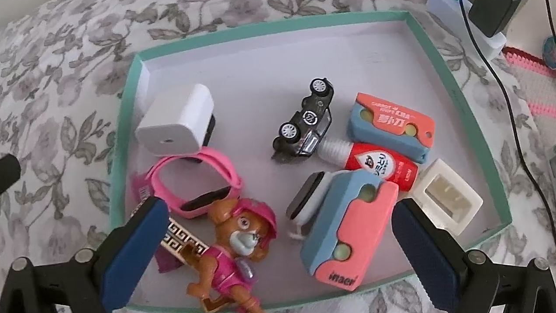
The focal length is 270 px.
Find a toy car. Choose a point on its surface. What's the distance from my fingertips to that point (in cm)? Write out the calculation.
Where the fingertips would meet: pixel (279, 194), depth ≈ 12.9 cm
Toy car: pixel (298, 138), depth ≈ 18.0 cm
Forward = object depth − fingertip depth = 18.0 − 12.9 = 5.1 cm
Right of the fingertips ≈ 1.3 cm
Down from the fingertips ≈ -2.4 cm
Total distance = √(forward² + right² + down²) = √(5.1² + 1.3² + (-2.4)²) = 5.8 cm
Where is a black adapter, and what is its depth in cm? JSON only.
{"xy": [485, 6], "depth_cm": 21.4}
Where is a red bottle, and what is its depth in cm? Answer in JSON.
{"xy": [390, 166], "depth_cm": 17.4}
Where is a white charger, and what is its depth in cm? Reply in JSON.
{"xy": [177, 124], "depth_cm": 14.6}
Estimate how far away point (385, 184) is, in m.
0.147
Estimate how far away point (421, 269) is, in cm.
7.4
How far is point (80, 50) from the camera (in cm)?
30.4
